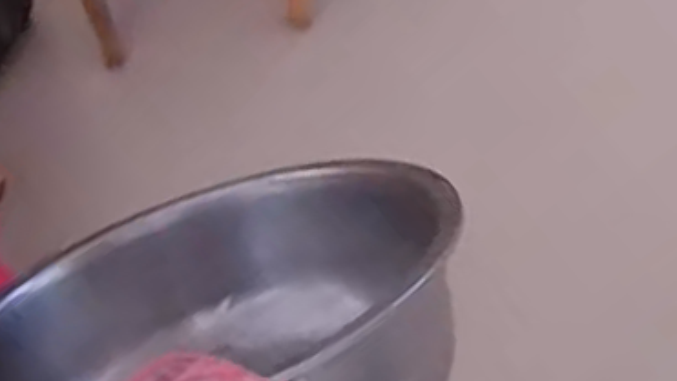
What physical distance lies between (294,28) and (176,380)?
1.336 meters

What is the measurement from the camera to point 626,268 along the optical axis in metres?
1.995

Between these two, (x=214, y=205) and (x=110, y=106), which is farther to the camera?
(x=110, y=106)

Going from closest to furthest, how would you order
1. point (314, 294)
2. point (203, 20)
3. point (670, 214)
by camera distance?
point (314, 294) < point (203, 20) < point (670, 214)

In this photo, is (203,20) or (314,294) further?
(203,20)

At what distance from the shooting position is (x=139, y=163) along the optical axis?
1.954m

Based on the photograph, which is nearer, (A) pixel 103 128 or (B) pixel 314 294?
(B) pixel 314 294

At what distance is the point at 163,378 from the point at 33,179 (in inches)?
56.80

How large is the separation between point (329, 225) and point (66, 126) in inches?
44.10

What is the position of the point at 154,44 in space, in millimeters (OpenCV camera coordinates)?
(-331, -262, 1833)

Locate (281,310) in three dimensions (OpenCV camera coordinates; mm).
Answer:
(-49, 103, 882)

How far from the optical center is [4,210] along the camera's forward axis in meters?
1.892

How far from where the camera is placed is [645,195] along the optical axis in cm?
204.5

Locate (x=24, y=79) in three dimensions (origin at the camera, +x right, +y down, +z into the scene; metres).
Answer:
(-0.554, -0.196, 1.802)

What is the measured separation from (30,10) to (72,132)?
0.967 feet

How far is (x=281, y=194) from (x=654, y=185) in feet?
4.368

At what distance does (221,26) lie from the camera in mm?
1818

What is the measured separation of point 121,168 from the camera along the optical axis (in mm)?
1948

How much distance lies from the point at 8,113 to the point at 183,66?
0.322 m

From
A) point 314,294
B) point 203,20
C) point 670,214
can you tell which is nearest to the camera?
point 314,294

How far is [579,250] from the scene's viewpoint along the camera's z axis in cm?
207.3

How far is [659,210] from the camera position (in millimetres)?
2029

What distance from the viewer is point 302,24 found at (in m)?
1.807
